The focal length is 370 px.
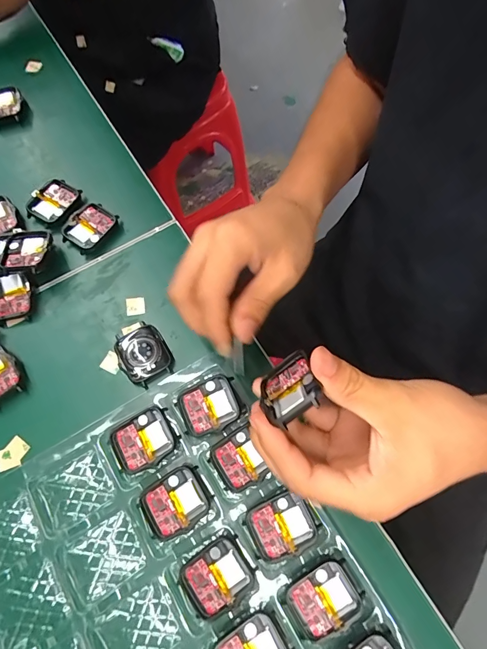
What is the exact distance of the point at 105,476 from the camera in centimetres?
27.5

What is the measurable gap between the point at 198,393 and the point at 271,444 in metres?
0.097

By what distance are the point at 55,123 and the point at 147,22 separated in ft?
1.119

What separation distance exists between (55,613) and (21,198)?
33.7 centimetres

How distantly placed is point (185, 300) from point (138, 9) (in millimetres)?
587

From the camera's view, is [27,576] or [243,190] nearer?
[27,576]

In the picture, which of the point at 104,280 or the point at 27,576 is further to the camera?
the point at 104,280

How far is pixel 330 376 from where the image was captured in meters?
0.199

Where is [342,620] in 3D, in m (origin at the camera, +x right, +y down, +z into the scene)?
(0.064, 0.191, 0.240)

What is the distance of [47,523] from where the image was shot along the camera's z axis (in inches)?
10.26

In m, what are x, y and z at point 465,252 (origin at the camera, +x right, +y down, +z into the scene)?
(0.171, -0.055, 0.288)

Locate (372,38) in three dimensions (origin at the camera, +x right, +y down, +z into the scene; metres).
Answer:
(0.112, -0.247, 0.322)

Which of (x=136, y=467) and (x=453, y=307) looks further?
(x=453, y=307)

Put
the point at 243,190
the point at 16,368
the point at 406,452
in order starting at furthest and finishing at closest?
the point at 243,190 > the point at 16,368 > the point at 406,452

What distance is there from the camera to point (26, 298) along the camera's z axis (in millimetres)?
313

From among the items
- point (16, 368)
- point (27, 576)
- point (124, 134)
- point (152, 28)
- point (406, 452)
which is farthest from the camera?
point (124, 134)

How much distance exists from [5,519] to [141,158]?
0.688 m

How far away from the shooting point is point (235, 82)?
1.734m

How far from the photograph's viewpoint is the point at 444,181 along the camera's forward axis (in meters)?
0.276

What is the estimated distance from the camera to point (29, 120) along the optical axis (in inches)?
15.57

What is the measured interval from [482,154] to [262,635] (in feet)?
1.131

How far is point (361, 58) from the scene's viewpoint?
0.348m

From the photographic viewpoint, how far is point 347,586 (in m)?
0.247
